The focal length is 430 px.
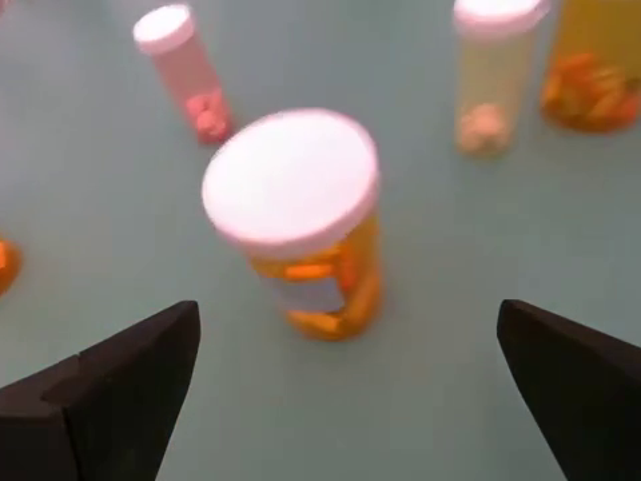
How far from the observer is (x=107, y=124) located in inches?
10.03

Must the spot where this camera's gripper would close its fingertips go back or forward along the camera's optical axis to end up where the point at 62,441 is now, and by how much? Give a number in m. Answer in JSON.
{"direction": "back", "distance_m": 0.054}

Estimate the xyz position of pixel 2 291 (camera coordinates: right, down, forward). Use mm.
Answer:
(-148, 24, 193)

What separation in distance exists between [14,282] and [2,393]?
0.168m

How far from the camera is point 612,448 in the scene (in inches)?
2.88

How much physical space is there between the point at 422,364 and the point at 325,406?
0.034 metres

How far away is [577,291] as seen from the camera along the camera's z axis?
141 mm

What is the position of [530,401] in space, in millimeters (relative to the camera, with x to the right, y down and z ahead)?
(46, 35, 95)

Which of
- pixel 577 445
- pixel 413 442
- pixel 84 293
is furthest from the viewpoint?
pixel 84 293

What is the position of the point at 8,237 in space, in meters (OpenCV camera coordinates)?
(-0.161, -0.002, 0.215)

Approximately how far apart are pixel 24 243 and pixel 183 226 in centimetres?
8.8

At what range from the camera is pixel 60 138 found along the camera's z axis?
10.11 inches

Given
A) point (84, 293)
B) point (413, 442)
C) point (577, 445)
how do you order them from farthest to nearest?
point (84, 293) > point (413, 442) > point (577, 445)

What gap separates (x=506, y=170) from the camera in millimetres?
175

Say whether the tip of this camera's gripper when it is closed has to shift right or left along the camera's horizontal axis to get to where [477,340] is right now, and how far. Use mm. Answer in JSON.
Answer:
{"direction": "right", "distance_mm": 43}

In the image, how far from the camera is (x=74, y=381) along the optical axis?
0.206 feet

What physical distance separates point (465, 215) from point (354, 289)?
6.5cm

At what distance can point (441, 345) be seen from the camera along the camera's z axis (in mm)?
140

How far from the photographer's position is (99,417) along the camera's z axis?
0.064 meters

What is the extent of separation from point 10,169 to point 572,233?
294mm

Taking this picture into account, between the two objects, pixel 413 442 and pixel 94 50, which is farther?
pixel 94 50

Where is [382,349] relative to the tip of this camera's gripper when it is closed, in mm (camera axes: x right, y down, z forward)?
(13, 17, 34)

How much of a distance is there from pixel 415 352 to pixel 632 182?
103 mm

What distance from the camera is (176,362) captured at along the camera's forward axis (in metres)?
0.091

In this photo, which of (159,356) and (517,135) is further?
(517,135)

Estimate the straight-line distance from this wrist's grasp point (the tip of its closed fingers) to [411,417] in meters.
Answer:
0.044
